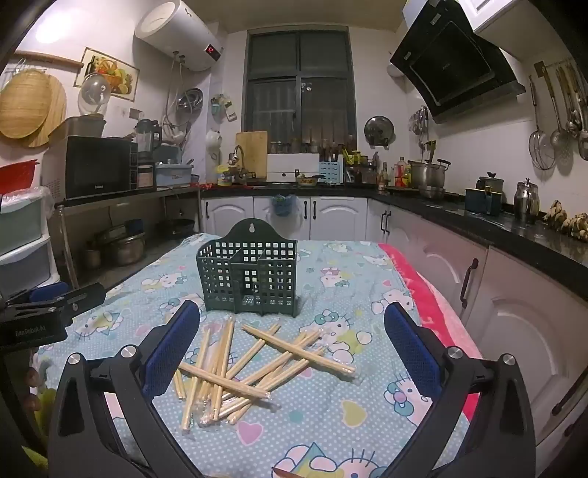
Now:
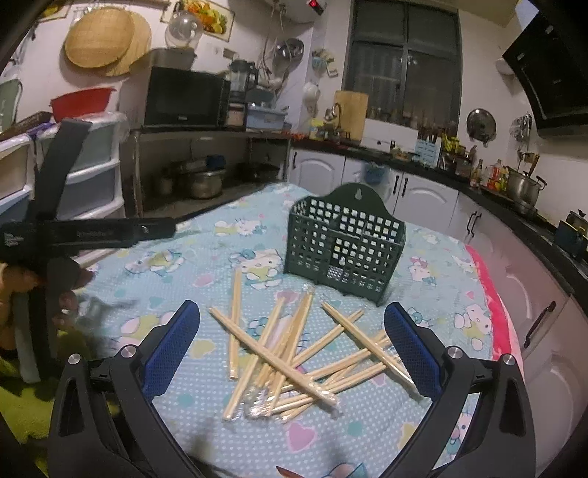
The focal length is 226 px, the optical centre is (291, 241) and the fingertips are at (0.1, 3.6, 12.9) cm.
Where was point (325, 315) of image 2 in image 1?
[247, 335]
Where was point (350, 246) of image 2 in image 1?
[257, 273]
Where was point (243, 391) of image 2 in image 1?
[191, 405]
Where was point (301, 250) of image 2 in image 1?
[215, 288]
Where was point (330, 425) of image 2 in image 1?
[273, 418]
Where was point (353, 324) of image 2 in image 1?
[273, 335]
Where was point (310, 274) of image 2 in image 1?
[228, 305]
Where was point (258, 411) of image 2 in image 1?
[208, 418]
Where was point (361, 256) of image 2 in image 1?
[267, 279]
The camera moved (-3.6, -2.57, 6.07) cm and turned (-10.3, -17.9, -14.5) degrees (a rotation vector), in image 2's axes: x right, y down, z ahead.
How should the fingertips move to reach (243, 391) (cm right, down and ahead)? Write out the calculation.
In image 1: (191, 405)
Lens distortion: too large to triangulate
Depth ≈ 17.9 cm
Right of the camera ≈ -4.6 cm
Down from the camera ≈ 14.3 cm
From the fingertips = (right, down, depth) − fingertips = (-4.6, 14.3, 17.9) − (0.1, 3.6, 12.9) = (-4.7, 10.7, 5.0) cm
Is that point where the fingertips would close? no
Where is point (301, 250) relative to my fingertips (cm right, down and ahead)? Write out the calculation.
In image 1: (215, 288)
Lens distortion: too large to triangulate
Depth ≈ 35.9 cm
Right of the camera = (x − centre x) × depth / focal length = (301 − 291) × 35.9 / 226 = 1.6 cm
Down from the camera = (y − centre y) × depth / focal length = (250 − 241) × 35.9 / 226 = 1.4 cm
From the fingertips = (right, down, depth) − fingertips = (1.6, 1.4, 35.9) − (0.1, 3.6, 12.9) = (1.5, -2.2, 23.0) cm
Is that point where the fingertips would close? no
